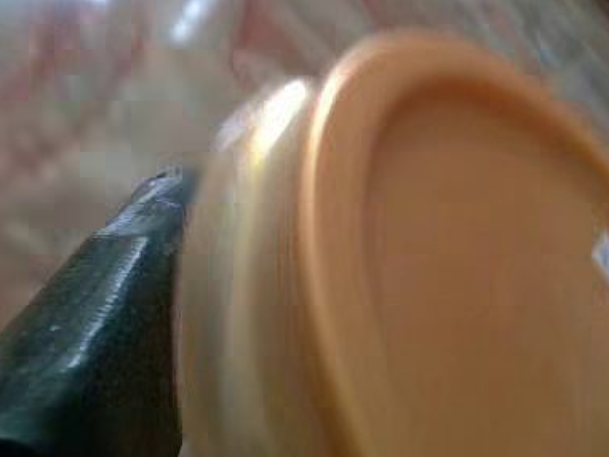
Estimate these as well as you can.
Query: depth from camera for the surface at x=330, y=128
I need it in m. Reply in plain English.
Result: The surface at x=330, y=128 lies at roughly 0.080 m from the camera.
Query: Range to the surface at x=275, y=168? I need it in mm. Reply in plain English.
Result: The surface at x=275, y=168 appears at a camera distance of 76 mm.
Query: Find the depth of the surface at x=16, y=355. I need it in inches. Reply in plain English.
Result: Relative to the camera, the surface at x=16, y=355 sits at a depth of 2.5 in.
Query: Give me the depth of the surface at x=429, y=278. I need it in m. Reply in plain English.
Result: From where the picture was taken, the surface at x=429, y=278 is about 0.100 m away.
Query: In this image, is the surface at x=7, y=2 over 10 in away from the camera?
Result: no
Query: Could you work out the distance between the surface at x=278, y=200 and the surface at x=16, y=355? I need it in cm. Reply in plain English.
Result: In the real scene, the surface at x=278, y=200 and the surface at x=16, y=355 are separated by 2.9 cm, point to point.
